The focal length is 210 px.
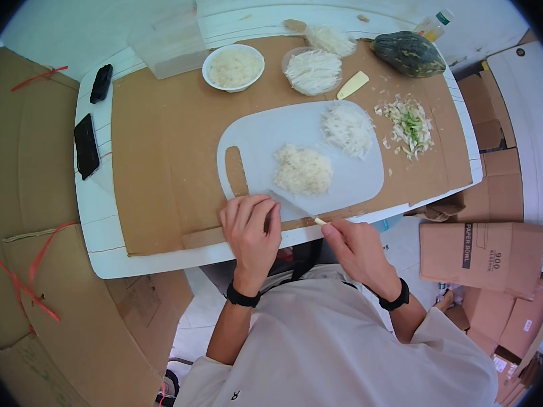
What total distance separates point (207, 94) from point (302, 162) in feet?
0.745

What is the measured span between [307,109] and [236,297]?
0.374 metres

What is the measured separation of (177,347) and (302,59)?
159.1cm

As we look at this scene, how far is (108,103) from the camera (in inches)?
13.24

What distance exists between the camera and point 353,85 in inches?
14.65

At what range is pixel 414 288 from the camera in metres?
1.124

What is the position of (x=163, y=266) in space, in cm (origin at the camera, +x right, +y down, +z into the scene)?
(-21.6, 12.6, 36.1)

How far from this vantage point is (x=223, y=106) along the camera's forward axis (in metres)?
0.359

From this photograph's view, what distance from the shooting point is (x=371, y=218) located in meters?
0.392

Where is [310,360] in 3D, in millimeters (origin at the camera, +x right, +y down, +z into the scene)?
(55, 215, 223)

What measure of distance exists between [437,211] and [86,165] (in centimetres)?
133.7

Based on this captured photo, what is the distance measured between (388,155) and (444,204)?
0.788m

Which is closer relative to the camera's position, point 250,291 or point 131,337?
point 250,291

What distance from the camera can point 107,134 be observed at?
34.3 cm

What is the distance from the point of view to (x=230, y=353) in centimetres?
31.1

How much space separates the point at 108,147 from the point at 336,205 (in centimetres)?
49.8

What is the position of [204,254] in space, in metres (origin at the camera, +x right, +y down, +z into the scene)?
(-0.125, 0.095, 0.366)

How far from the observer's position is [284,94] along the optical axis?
14.60 inches

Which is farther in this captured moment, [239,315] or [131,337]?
[131,337]

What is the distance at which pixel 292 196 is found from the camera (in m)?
0.368

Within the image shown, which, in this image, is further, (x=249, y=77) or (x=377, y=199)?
(x=377, y=199)
